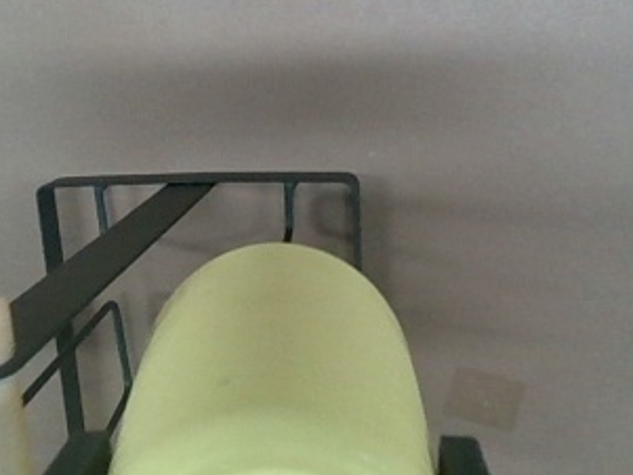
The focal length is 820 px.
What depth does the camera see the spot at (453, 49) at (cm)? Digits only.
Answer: 30.2
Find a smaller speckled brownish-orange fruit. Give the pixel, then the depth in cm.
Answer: No smaller speckled brownish-orange fruit visible
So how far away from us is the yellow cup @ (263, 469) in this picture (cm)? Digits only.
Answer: 12.4
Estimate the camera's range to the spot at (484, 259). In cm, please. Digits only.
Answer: 32.5
